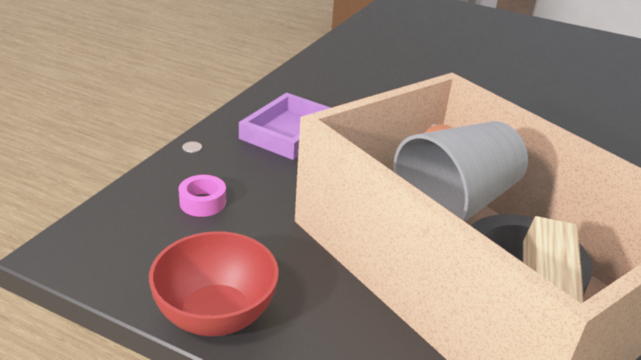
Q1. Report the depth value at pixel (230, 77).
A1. Looks like 282.8cm.

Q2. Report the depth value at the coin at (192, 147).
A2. Looks like 74.4cm.

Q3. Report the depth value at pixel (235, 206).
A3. Looks like 65.8cm.

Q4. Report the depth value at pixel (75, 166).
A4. Looks like 216.7cm.

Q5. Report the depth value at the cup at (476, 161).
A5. Looks like 49.9cm.

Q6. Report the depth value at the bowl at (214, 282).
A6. Looks like 55.4cm.

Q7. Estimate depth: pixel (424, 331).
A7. Looks like 52.1cm.

